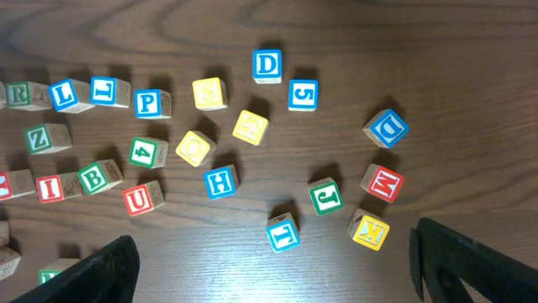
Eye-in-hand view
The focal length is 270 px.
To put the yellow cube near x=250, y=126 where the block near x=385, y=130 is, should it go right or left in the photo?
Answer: Right.
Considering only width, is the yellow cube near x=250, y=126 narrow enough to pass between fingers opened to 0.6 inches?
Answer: No.
